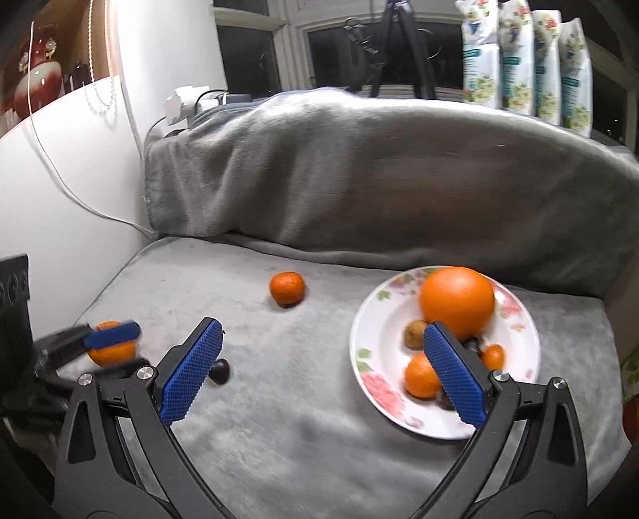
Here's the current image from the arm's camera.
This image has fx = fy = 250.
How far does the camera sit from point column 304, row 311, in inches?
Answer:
approx. 10.4 inches
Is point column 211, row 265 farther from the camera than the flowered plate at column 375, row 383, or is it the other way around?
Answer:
point column 211, row 265
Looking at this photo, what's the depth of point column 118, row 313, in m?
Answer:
approx. 0.288 metres
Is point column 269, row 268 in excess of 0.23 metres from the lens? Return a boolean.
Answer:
true
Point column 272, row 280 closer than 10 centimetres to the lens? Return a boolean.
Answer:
false
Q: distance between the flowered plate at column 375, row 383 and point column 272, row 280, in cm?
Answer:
approx. 15.7 centimetres
